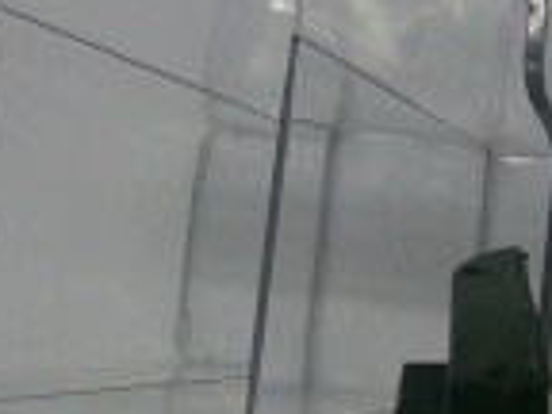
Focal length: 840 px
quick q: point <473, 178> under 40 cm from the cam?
Yes.
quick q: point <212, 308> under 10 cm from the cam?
No.
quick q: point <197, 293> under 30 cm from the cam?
Yes.
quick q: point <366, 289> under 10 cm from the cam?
No.
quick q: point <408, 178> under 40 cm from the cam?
Yes.
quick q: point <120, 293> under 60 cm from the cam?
Yes.
